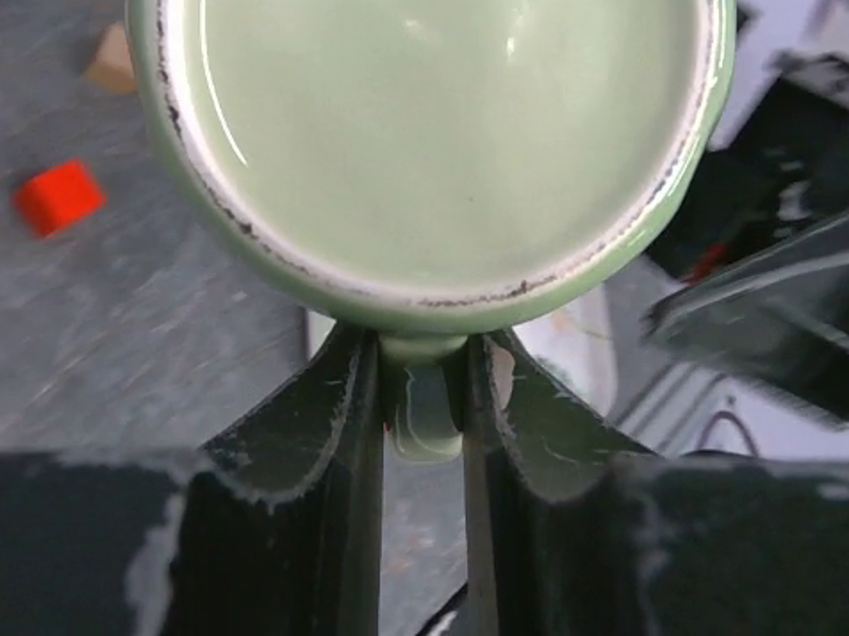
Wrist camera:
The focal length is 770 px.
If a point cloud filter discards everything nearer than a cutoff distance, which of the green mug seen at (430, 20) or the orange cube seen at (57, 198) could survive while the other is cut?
The orange cube
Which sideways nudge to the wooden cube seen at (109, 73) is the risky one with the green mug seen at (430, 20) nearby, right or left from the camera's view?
Right
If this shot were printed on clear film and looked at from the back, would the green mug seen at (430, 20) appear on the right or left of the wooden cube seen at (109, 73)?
Left
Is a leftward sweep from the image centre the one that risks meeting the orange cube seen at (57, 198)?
Yes
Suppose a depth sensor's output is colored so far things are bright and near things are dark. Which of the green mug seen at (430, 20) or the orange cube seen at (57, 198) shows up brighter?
The orange cube
